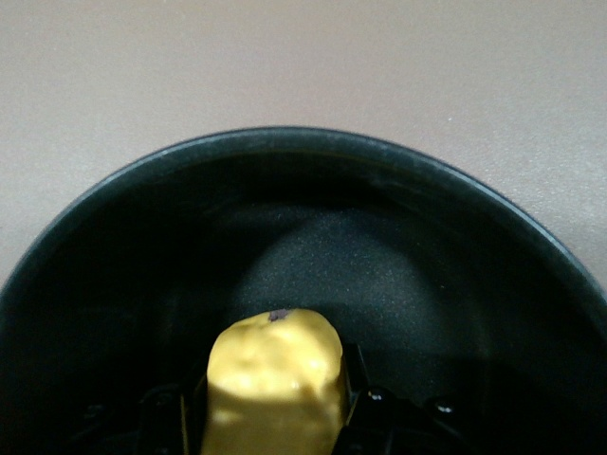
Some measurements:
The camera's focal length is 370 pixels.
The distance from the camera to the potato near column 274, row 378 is 12 centimetres.
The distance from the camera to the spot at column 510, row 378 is 14 centimetres.
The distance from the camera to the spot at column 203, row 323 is 17 centimetres.
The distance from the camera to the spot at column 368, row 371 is 16 centimetres.
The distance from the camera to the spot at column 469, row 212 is 9 centimetres.
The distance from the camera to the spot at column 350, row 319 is 16 centimetres.
